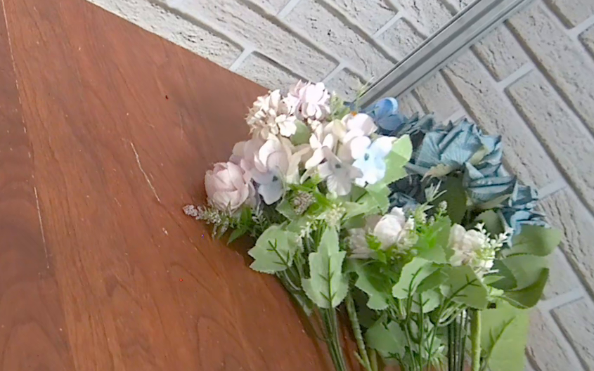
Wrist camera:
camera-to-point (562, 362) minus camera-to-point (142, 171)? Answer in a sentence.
My estimate is 0.333 m.
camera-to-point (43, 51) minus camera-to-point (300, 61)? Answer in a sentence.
My estimate is -0.359 m.
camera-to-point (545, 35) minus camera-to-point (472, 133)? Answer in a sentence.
My estimate is 0.202 m.
